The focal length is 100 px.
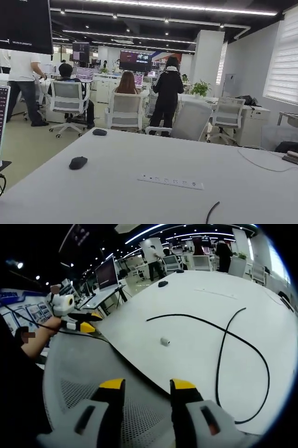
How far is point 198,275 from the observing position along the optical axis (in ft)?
2.373

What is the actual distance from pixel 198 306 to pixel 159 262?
11.491ft

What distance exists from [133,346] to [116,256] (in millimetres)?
6127

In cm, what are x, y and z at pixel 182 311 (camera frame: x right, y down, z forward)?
(15.1, -12.0, 42.0)

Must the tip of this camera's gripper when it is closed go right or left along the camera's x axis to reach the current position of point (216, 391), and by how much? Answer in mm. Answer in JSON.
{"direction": "right", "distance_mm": 160}

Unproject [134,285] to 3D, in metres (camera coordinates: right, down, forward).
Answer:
(-0.701, -2.420, 4.147)

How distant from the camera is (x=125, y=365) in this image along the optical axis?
338 mm

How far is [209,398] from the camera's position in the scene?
0.169 metres

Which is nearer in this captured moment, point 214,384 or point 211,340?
point 214,384

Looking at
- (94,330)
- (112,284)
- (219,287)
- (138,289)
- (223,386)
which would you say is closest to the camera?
(223,386)

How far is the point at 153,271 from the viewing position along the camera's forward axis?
3.319 m

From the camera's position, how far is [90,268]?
3.719 m

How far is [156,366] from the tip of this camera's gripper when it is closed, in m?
0.161

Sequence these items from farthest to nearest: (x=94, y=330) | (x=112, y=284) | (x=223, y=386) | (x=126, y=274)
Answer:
(x=126, y=274) > (x=112, y=284) > (x=94, y=330) > (x=223, y=386)

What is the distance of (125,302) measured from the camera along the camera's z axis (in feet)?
2.326

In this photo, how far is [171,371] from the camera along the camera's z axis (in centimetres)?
25.8

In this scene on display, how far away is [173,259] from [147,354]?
9.547ft

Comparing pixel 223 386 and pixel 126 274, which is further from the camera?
pixel 126 274

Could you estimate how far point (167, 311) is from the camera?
45.0 cm

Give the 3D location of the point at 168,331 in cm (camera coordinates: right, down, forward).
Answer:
(7.2, -2.4, 36.5)

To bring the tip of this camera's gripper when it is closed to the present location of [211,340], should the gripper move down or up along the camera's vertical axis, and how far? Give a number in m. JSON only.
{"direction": "up", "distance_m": 0.052}

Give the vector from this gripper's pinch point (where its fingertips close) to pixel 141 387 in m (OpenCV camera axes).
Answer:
(-0.026, 0.080, 0.123)

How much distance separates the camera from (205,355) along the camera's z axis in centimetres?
24.9

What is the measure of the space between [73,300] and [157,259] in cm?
365.7

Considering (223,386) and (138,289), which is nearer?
(223,386)

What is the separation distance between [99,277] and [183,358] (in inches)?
36.05

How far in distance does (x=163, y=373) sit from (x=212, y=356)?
15.2 cm
